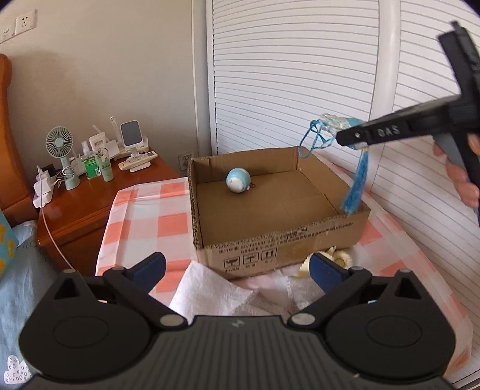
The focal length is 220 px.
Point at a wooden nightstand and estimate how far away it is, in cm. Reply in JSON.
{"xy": [90, 195], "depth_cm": 56.0}
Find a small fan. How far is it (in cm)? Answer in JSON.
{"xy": [60, 150], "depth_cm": 53.1}
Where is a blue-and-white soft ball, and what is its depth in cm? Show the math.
Pixel: (238, 179)
Endpoints: (238, 168), (238, 193)
Size in pixels = 193 - 168 = 25 px
Actual size: about 4.7 cm
Distance from the camera = focal length * actual size / size in pixels = 220 * 4.7 / 25 = 41.4 cm
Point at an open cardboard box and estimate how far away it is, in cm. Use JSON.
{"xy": [282, 240], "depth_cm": 26.6}
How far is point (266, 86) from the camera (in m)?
0.68
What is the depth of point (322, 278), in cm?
11.2
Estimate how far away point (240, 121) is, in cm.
86.0
